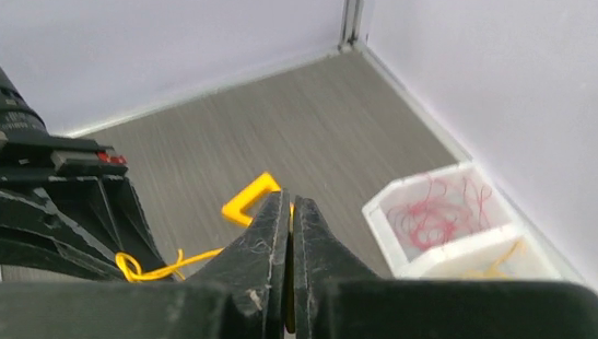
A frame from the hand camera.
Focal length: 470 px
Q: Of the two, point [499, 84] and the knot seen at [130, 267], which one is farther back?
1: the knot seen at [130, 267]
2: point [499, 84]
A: 2
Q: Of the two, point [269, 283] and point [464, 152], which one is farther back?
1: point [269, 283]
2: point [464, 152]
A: 2
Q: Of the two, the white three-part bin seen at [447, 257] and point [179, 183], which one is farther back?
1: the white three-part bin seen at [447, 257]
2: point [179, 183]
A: 2
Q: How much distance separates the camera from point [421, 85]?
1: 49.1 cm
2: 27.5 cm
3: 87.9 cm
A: 3
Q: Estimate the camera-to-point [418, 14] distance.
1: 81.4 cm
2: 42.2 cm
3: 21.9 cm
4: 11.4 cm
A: 1
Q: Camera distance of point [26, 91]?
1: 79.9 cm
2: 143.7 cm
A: 1
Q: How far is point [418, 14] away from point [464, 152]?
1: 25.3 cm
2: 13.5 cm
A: 1
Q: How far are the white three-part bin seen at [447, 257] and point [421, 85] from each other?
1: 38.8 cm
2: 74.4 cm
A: 1
